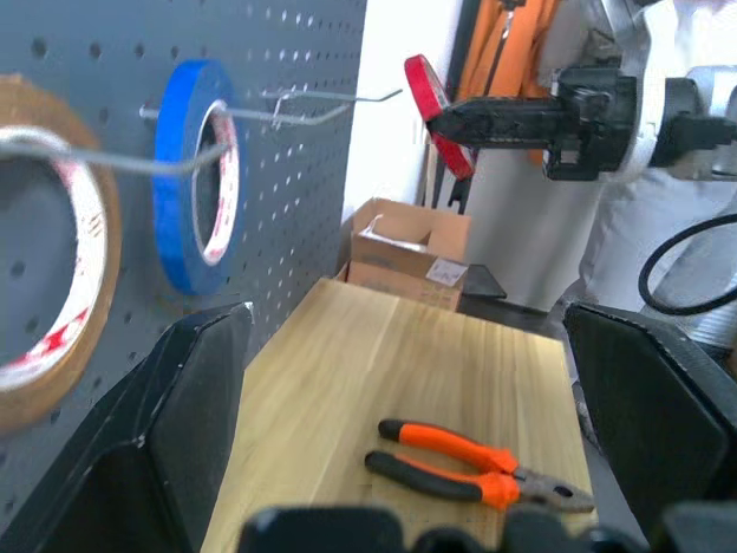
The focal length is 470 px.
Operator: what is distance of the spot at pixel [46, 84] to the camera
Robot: It's roughly 15.4 centimeters from the lens.
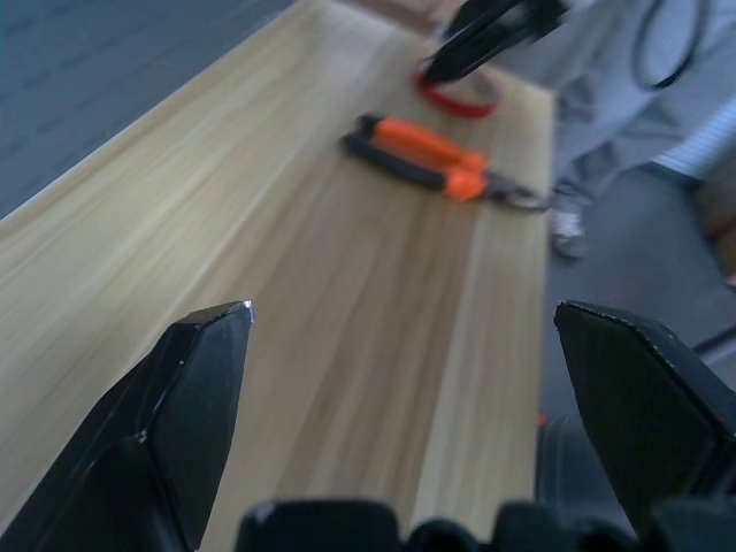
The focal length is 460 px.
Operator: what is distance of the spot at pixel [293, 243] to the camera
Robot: It's roughly 26.6 centimeters from the lens.
